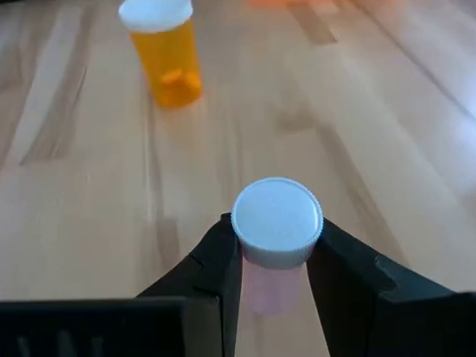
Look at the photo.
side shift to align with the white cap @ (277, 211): 0.1 inches left
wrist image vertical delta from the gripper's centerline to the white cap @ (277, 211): 0.6 inches up
